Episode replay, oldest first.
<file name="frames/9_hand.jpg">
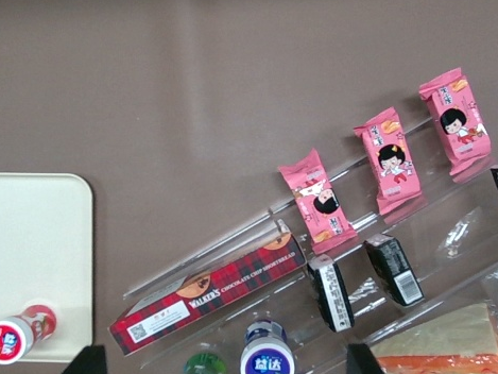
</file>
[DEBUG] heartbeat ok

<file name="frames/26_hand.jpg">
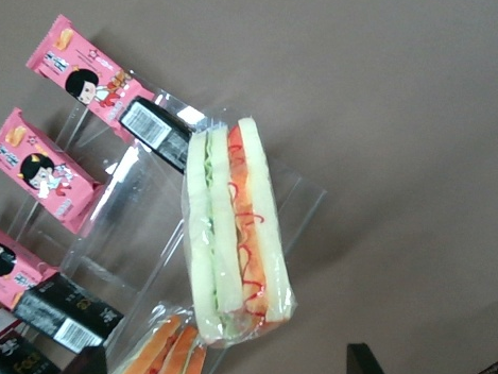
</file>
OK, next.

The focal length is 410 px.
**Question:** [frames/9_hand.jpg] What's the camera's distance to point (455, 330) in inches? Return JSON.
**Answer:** {"answer_in": 14.9}

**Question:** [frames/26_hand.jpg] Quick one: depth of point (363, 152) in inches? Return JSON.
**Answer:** {"answer_in": 17.3}

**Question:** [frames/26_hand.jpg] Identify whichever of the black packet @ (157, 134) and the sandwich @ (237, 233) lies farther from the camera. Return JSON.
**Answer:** {"answer": "black packet"}

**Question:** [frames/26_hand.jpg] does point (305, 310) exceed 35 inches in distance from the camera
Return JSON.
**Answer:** {"answer": false}

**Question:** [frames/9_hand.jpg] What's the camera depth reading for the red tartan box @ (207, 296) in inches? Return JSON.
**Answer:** {"answer_in": 18.0}

